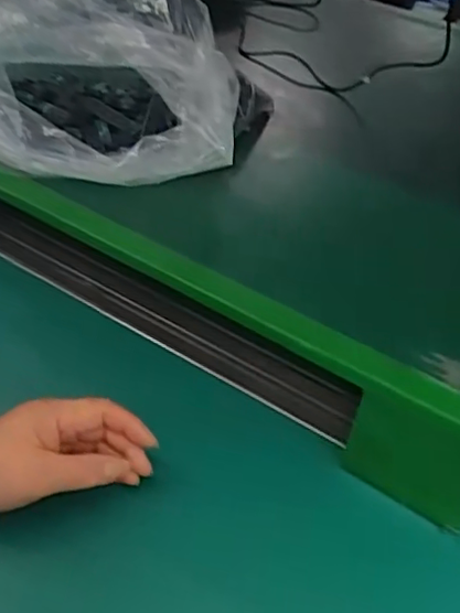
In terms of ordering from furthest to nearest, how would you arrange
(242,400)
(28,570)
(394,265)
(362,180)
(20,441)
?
(394,265)
(362,180)
(242,400)
(28,570)
(20,441)

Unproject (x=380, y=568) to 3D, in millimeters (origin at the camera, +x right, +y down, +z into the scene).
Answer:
(97, 169, 453)

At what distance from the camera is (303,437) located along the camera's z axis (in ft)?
1.700

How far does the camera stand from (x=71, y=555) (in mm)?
482

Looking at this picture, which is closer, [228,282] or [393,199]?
[228,282]

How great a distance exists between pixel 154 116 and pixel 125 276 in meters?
0.143

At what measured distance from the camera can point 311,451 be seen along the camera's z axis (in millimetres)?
509

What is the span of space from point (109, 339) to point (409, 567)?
289mm

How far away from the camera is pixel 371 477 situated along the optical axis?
48.8 cm

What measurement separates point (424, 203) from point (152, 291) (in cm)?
24.7

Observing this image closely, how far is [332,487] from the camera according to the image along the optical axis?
48.6 centimetres

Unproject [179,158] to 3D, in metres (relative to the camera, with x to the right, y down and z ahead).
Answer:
(-0.039, -0.114, 0.533)

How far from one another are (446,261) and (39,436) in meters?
0.408

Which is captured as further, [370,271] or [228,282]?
[370,271]

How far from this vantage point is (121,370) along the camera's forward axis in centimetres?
56.3

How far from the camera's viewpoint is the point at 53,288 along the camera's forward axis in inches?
24.51

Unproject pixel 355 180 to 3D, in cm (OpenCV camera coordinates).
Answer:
(11.0, -11.0, 61.2)

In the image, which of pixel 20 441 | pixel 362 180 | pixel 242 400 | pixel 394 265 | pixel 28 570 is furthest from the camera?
pixel 394 265

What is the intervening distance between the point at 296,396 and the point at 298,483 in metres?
0.073

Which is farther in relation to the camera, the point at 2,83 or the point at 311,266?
the point at 311,266

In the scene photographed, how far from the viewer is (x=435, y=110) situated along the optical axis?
63.5 cm

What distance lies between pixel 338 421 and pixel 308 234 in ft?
0.767

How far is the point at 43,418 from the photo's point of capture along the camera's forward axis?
1.469 ft
